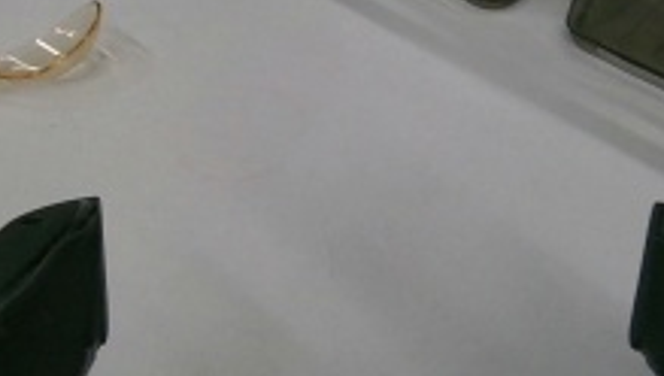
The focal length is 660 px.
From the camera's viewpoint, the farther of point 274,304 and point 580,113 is point 580,113.
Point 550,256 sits 16 cm from the camera.
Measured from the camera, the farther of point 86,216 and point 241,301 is point 241,301.
